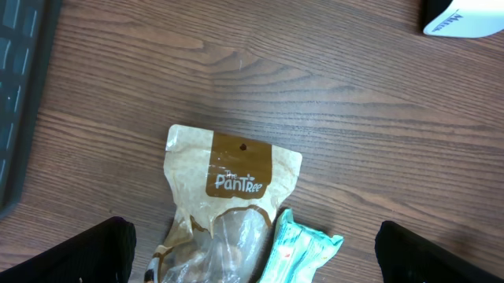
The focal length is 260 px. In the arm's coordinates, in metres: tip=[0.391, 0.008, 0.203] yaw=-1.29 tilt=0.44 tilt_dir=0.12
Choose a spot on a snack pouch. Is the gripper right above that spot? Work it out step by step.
Snack pouch: pixel (231, 173)
Going straight down, the gripper lands at: (240, 173)
Offset right in the picture ≈ -0.008 m
Offset up in the picture ≈ 0.000 m
Picture right, in the arm's axes = (cos(yaw), sin(yaw)) = (cos(-1.29), sin(-1.29)) = (0.277, -0.961)
Picture up, in the arm's axes = (-sin(yaw), cos(yaw)) = (0.961, 0.277)
Move = offset right · picture right + offset up · picture up = -0.008 · (0.277, -0.961) + 0.000 · (0.961, 0.277) = (-0.002, 0.008) m
New position = tip + move = (0.391, 0.008) + (-0.002, 0.008) = (0.389, 0.016) m
Distance to move = √((-0.002)² + 0.008²) = 0.008 m
Lined up (within 0.02 m)? 0.008 < 0.02, so yes
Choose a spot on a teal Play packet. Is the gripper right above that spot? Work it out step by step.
Teal Play packet: pixel (305, 248)
Going straight down, the gripper lands at: (240, 173)
Offset right in the picture ≈ 0.071 m
Offset up in the picture ≈ -0.084 m
Picture right, in the arm's axes = (cos(yaw), sin(yaw)) = (cos(-1.29), sin(-1.29)) = (0.277, -0.961)
Picture up, in the arm's axes = (-sin(yaw), cos(yaw)) = (0.961, 0.277)
Move = offset right · picture right + offset up · picture up = 0.071 · (0.277, -0.961) + (-0.084) · (0.961, 0.277) = (-0.061, -0.091) m
New position = tip + move = (0.391, 0.008) + (-0.061, -0.091) = (0.330, -0.083) m
Distance to move = √((-0.061)² + (-0.091)²) = 0.110 m
Lined up (within 0.02 m)? 0.110 ≥ 0.02, so no
